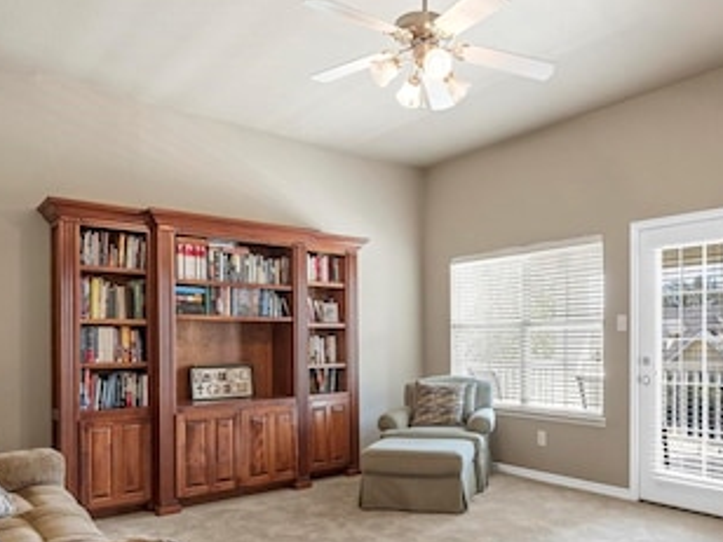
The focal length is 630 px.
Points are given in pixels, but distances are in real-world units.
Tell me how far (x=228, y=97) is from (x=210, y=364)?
200cm

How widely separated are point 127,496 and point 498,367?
3061mm

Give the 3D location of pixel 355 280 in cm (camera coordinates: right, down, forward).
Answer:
(-1, 10, 550)

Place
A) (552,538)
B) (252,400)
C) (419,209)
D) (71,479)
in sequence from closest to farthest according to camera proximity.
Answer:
(552,538), (71,479), (252,400), (419,209)

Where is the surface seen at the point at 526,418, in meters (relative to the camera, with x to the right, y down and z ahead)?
(1.41, 1.26, 5.06)

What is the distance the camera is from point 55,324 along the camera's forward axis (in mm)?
4294

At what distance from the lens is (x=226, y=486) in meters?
4.59

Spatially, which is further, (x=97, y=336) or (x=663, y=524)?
(x=97, y=336)

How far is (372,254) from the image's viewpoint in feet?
19.7

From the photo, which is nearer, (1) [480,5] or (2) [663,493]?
(1) [480,5]

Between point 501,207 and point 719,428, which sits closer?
point 719,428

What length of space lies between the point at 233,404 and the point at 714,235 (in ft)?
11.7

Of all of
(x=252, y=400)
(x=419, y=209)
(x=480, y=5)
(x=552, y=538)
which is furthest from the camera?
(x=419, y=209)

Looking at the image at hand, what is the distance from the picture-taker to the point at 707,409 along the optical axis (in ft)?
12.4

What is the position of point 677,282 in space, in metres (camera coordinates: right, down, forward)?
(2.18, 0.08, 4.06)

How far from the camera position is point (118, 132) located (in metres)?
4.95

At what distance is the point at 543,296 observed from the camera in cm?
507

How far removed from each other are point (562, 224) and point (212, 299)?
2.76 metres

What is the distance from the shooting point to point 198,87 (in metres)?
4.69

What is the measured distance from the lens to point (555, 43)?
145 inches

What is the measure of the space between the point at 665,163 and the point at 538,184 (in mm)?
1150

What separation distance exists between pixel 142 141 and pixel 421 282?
2717 millimetres

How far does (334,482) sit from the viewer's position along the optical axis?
16.5 ft
